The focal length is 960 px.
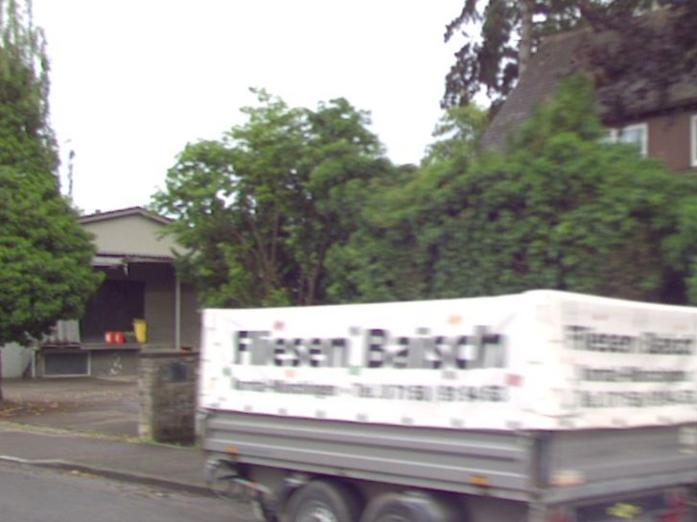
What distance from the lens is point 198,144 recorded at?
15706 millimetres

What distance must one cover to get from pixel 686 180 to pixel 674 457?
399 cm

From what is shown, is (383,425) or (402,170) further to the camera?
(402,170)

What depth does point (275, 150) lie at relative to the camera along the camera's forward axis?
15174mm

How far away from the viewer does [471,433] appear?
16.9 feet

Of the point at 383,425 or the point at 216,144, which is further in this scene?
the point at 216,144

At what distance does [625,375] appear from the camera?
5095 mm

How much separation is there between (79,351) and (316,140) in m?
25.5

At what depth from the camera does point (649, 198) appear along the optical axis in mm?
8735

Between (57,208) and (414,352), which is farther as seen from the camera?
(57,208)

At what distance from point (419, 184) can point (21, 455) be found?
7.09 m

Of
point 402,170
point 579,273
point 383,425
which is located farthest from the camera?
point 402,170

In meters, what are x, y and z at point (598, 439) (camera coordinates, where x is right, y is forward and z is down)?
(1.35, 4.97, 0.93)

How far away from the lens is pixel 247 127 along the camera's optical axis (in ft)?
50.6

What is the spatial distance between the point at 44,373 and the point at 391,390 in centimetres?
3519

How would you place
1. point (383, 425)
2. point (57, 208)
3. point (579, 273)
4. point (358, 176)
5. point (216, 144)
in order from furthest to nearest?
point (57, 208) > point (216, 144) > point (358, 176) > point (579, 273) > point (383, 425)

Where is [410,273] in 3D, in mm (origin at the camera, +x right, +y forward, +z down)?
(732, 10940, 142)

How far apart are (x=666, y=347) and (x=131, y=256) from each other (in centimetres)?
3726

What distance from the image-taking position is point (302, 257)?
1459 centimetres

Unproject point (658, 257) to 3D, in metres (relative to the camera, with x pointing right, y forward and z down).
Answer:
(2.95, 8.82, -0.04)

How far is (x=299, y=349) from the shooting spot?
248 inches

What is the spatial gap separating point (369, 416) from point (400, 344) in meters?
0.48

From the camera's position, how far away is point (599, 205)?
9.09m
